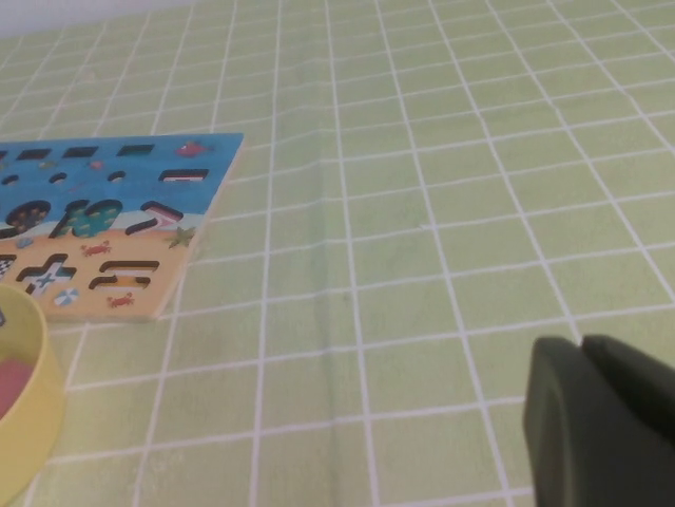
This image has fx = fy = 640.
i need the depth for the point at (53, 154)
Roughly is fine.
about 496 millimeters

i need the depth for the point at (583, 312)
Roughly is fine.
about 318 millimeters

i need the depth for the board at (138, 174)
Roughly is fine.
about 457 millimeters

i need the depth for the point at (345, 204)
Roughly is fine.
about 409 millimeters

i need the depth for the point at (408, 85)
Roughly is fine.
about 512 millimeters

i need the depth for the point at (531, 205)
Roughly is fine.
about 383 millimeters

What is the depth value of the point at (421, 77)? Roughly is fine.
about 518 millimeters

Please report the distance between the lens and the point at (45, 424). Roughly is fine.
about 287 millimeters

